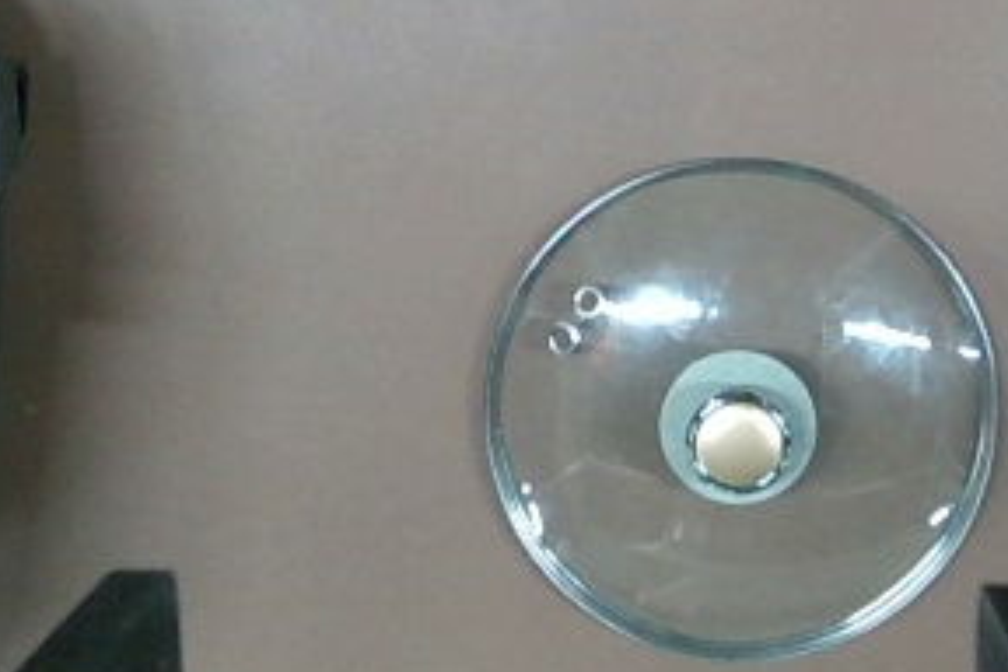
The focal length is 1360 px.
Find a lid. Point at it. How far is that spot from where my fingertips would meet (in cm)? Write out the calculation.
Where the fingertips would meet: pixel (580, 657), depth ≈ 16.4 cm
Lid: pixel (743, 365), depth ≈ 61.3 cm
Ahead = object depth - fingertip depth = 61.3 - 16.4 = 44.9 cm
Right of the fingertips ≈ 4.6 cm
Down from the fingertips ≈ 3.8 cm
Distance = √(ahead² + right² + down²) = √(44.9² + 4.6² + 3.8²) = 45.3 cm
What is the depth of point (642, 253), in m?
0.638
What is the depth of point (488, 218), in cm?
64.1
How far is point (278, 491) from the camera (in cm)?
65.0
